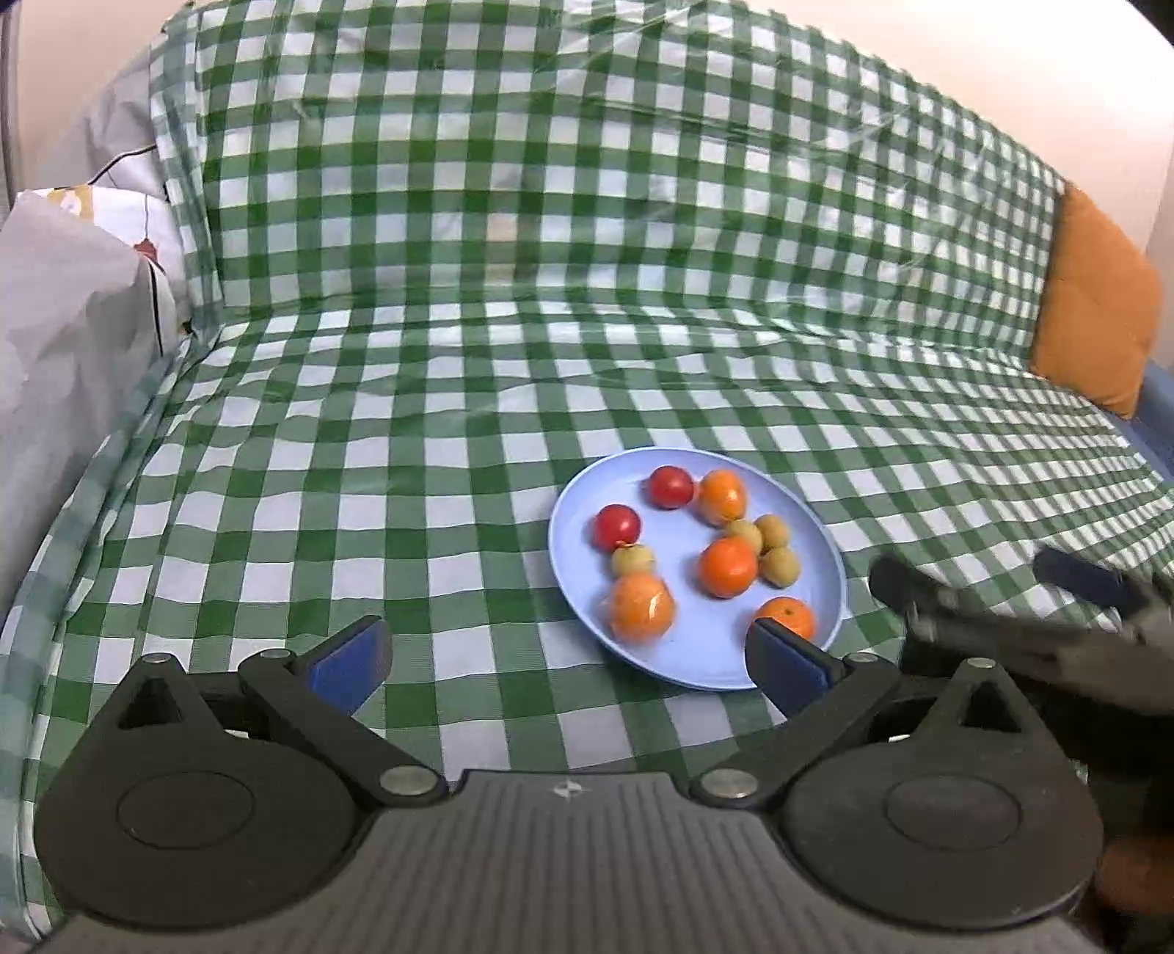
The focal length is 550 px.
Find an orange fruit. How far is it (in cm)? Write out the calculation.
Position in the image: (727, 564)
Opposite edges: (705, 589), (749, 545)
Size in pixels = √((749 − 705)² + (589 − 545)²) = 62 px
True size ≈ 4.0 cm
Distance = focal length × true size / size in pixels = 550 × 4.0 / 62 = 35.5 cm
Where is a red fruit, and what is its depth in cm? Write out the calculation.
Position in the image: (617, 525)
Opposite edges: (592, 536), (638, 516)
Size in pixels = √((638 − 592)² + (536 − 516)²) = 50 px
True size ≈ 3.2 cm
Distance = focal length × true size / size in pixels = 550 × 3.2 / 50 = 35.2 cm
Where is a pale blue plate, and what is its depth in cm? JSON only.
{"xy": [698, 654], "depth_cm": 31.0}
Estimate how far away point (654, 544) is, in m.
0.37
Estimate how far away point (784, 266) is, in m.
0.65
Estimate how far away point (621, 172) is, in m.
0.55
